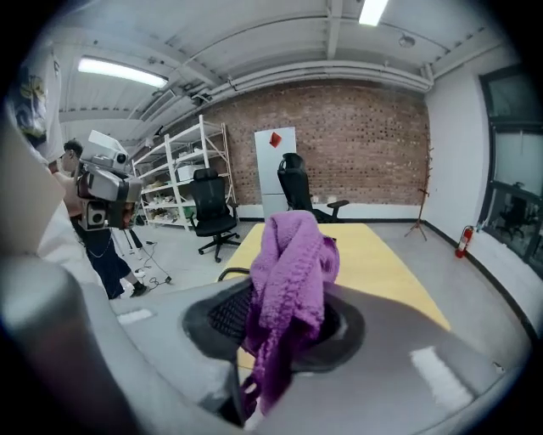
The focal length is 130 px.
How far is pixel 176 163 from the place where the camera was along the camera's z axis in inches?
77.25

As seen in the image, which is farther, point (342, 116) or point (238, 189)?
point (238, 189)

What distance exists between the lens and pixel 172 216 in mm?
2619

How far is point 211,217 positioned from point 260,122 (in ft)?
5.626

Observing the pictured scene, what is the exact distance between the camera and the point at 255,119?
1.849 metres

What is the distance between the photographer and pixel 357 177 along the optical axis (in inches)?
71.30

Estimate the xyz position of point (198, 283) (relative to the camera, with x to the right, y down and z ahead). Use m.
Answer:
(-0.810, 0.717, 1.119)

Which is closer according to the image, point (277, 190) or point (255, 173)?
point (277, 190)

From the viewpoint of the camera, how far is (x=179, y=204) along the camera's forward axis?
83.07 inches

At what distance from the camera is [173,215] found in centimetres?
265.4

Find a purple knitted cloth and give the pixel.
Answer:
(289, 280)

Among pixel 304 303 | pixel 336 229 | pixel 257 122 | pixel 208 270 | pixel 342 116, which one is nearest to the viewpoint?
pixel 304 303

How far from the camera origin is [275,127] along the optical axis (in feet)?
6.027

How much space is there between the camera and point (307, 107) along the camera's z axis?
1607mm

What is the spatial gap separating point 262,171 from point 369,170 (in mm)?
1686

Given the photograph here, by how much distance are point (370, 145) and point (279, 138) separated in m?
1.453

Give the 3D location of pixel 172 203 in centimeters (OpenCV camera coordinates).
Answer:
(-216.9, -23.7, 225.5)

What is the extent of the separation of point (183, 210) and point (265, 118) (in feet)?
7.494
